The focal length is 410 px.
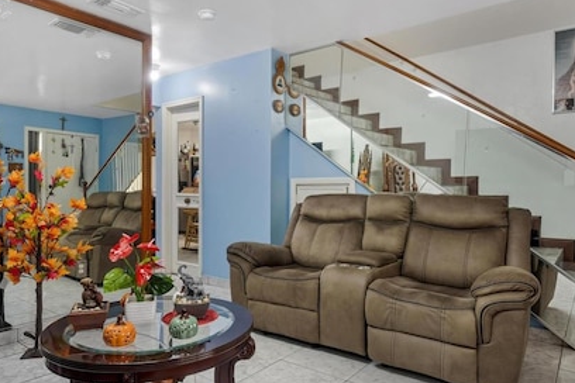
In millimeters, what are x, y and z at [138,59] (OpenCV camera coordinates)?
(-1390, -1220, 3790)

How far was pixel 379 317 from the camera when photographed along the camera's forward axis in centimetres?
243

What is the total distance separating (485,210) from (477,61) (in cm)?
247

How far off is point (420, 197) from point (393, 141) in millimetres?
983

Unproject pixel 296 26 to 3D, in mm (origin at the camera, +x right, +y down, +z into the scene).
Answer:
(74, -1475, 3709)

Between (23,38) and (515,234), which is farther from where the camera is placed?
(23,38)

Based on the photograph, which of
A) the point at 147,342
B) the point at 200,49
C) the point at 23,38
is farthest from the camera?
the point at 200,49

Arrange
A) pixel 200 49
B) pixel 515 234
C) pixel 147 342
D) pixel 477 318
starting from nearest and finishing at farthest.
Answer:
pixel 147 342 → pixel 477 318 → pixel 515 234 → pixel 200 49

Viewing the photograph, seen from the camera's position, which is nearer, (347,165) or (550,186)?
(550,186)

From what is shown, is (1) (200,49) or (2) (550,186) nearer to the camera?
(2) (550,186)

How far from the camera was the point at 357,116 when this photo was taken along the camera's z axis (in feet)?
13.7

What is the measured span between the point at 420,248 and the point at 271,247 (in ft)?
3.73

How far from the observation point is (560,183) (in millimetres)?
3070

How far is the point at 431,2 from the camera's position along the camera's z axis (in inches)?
130

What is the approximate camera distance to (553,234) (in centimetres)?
300

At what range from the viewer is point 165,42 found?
4055mm

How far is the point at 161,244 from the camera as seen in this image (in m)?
5.07

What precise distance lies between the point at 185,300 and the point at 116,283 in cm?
27

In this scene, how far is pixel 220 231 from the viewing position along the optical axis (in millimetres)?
4541

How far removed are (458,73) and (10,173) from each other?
4.45m

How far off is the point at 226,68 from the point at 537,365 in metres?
3.88

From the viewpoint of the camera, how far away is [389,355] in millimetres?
2399

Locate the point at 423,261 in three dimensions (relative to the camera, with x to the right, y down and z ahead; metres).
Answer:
(0.93, 0.49, 2.85)
